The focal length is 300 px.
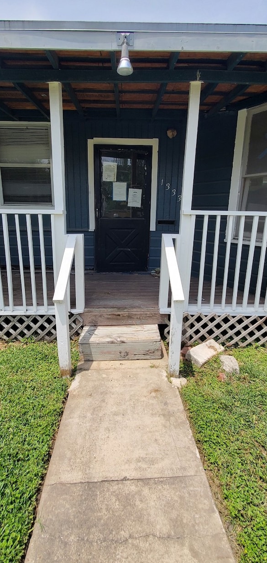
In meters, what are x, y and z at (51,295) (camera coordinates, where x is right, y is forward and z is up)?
(-1.00, 3.65, -0.18)

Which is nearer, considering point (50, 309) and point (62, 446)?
point (62, 446)

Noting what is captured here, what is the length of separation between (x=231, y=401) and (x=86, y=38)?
9.77ft

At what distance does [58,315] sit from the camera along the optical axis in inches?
99.4

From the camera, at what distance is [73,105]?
13.1ft

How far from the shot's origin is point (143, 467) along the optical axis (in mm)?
1788

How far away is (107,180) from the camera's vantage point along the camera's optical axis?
15.3 ft

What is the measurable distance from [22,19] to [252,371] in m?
3.44

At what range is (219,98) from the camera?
3.50 meters

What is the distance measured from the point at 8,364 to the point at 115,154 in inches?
134

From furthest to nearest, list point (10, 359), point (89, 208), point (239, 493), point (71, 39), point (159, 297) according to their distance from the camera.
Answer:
point (89, 208) > point (159, 297) > point (10, 359) > point (71, 39) > point (239, 493)

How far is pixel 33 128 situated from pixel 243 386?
4558 mm

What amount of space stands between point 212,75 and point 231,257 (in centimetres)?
215

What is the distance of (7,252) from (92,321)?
1.15 metres

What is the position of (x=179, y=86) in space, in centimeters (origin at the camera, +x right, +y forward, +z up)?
(49, 317, 206)

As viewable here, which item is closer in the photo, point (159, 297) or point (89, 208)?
point (159, 297)

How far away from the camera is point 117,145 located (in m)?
4.57

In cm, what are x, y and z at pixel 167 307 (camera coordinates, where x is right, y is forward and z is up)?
(37, 324, -29)

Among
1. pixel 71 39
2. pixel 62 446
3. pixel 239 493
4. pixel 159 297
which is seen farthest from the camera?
pixel 159 297

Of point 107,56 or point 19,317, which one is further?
point 19,317

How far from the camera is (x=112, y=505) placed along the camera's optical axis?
155 cm

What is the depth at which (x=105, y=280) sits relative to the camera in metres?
4.47

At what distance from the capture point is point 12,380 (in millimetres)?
2518
